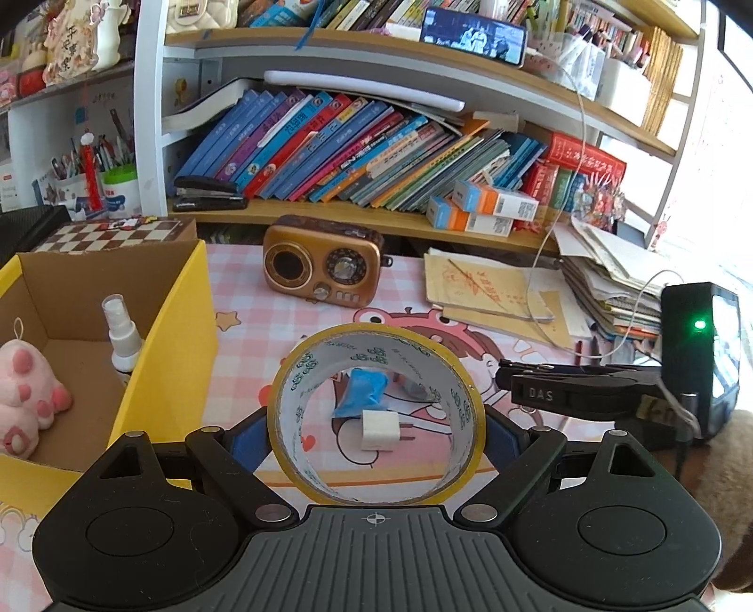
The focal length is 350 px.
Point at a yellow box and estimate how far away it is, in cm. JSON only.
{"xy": [155, 298], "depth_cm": 28.4}
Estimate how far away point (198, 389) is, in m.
0.26
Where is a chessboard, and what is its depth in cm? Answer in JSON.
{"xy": [84, 237], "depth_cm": 38.4}
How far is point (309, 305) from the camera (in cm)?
41.1
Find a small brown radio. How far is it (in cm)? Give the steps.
Position in the image: (320, 260)
Endpoints: (263, 249), (380, 271)
Apparent size = √((380 - 263)² + (271 - 249)²) = 119 px
Actual size ≈ 13.4 cm
Distance from the camera = focal length × actual size / apparent size = 350 × 13.4 / 119 = 39.4 cm
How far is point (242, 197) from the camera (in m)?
0.52
